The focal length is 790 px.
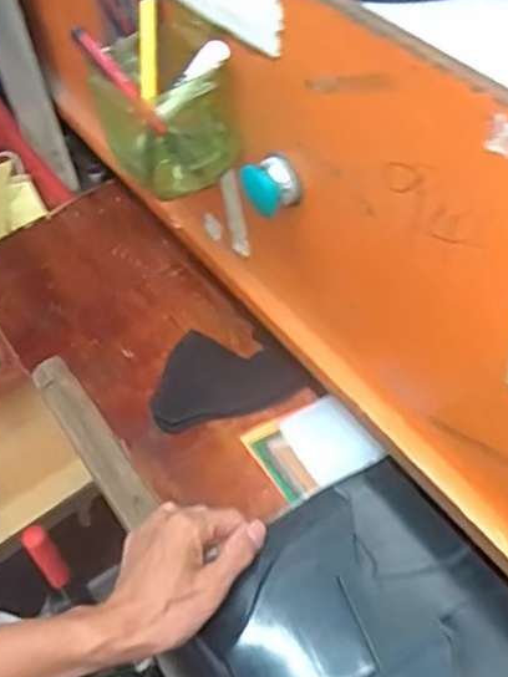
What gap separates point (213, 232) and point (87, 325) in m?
0.185

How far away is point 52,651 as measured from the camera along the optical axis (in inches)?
20.43

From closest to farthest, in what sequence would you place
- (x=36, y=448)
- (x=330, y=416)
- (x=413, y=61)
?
(x=413, y=61) < (x=330, y=416) < (x=36, y=448)

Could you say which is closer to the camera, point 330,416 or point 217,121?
point 217,121

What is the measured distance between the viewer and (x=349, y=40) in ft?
1.259

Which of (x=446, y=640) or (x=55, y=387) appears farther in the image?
(x=55, y=387)

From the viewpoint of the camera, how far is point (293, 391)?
722 millimetres

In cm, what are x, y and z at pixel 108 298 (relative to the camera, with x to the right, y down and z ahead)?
(-15.1, -4.4, 82.1)

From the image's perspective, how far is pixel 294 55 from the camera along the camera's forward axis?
43.6 centimetres

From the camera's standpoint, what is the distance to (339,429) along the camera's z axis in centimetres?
65.7

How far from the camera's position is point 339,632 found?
22.68 inches

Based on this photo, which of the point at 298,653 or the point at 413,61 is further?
the point at 298,653

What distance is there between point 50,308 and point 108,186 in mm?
197

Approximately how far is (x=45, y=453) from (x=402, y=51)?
2.404 ft

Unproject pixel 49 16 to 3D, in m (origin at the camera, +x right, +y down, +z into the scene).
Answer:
(-0.279, -0.439, 1.045)

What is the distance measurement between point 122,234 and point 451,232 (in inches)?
21.63

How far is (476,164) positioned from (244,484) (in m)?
0.391

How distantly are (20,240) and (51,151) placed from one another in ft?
0.458

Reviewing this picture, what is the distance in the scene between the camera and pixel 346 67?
0.400m

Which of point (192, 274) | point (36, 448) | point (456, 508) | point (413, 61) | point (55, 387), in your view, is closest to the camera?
point (413, 61)

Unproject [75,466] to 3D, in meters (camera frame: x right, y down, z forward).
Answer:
(-0.209, 0.146, 0.936)

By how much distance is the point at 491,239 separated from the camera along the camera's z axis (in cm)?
38.3

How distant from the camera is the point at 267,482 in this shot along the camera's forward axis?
682 mm
